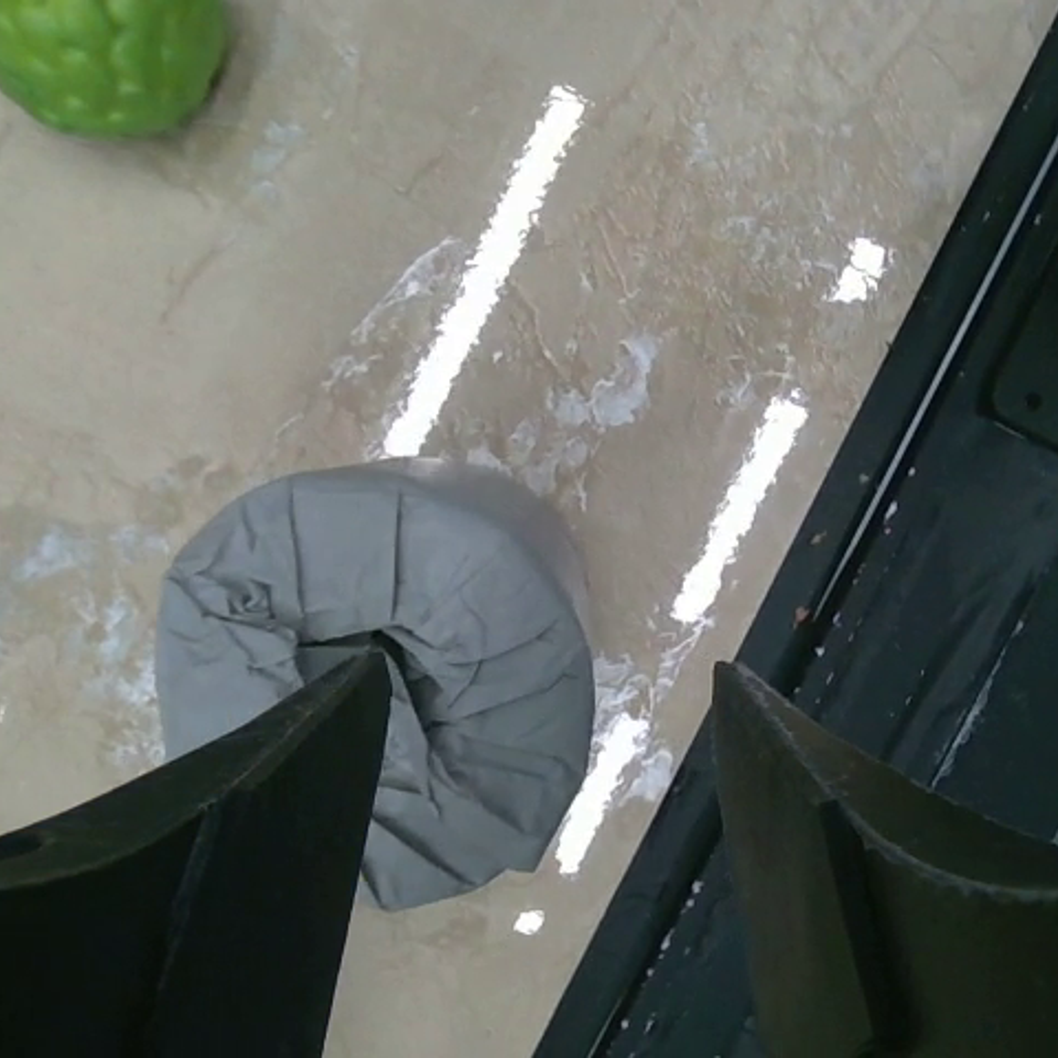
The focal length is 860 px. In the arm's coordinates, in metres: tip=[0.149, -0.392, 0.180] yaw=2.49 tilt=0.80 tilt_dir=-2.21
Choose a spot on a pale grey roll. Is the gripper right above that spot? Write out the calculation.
Pale grey roll: pixel (435, 556)
Where the gripper would land: (557, 632)
Offset right in the image ≈ -0.027 m
Offset up in the image ≈ 0.017 m
Image right, in the arm's axes = (cos(yaw), sin(yaw)) = (cos(2.49), sin(2.49)) = (-0.795, 0.606)
Image up, in the arm's axes = (-sin(yaw), cos(yaw)) = (-0.606, -0.795)
Move = offset right × image right + offset up × image up = -0.027 × (-0.795, 0.606) + 0.017 × (-0.606, -0.795) = (0.011, -0.030) m
New position = tip + move = (0.149, -0.392) + (0.011, -0.030) = (0.160, -0.422) m
Distance to move = √(0.011² + (-0.030)²) = 0.032 m
Lined up (within 0.02 m)? 0.032 ≥ 0.02, so no
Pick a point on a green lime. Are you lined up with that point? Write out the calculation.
Green lime: pixel (98, 67)
Where the gripper would land: (557, 632)
Offset right in the image ≈ -0.134 m
Offset up in the image ≈ 0.153 m
Image right, in the arm's axes = (cos(yaw), sin(yaw)) = (cos(2.49), sin(2.49)) = (-0.795, 0.606)
Image up, in the arm's axes = (-sin(yaw), cos(yaw)) = (-0.606, -0.795)
Move = offset right × image right + offset up × image up = -0.134 × (-0.795, 0.606) + 0.153 × (-0.606, -0.795) = (0.014, -0.203) m
New position = tip + move = (0.149, -0.392) + (0.014, -0.203) = (0.163, -0.595) m
Distance to move = √(0.014² + (-0.203)²) = 0.203 m
Lined up (within 0.02 m)? 0.203 ≥ 0.02, so no
